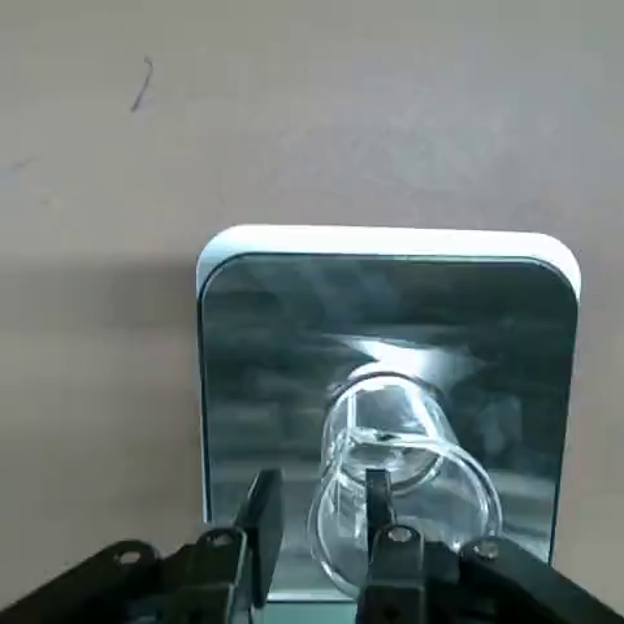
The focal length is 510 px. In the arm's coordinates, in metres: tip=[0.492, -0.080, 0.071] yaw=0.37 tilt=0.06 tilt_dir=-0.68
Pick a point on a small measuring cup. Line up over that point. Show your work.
Small measuring cup: pixel (393, 455)
Where the gripper would land: (327, 478)
Offset right in the image ≈ 0.021 m
Offset up in the image ≈ 0.006 m
Image right, in the arm's axes = (cos(yaw), sin(yaw)) = (cos(0.37), sin(0.37)) = (0.932, 0.362)
Image up, in the arm's axes = (-sin(yaw), cos(yaw)) = (-0.362, 0.932)
Move = offset right × image right + offset up × image up = 0.021 × (0.932, 0.362) + 0.006 × (-0.362, 0.932) = (0.017, 0.013) m
Goal = tip + move = (0.492, -0.080) + (0.017, 0.013) = (0.509, -0.067) m
Length of the move = √(0.017² + 0.013²) = 0.021 m
Lined up before moving (within 0.02 m)? 0.021 ≥ 0.02, so no
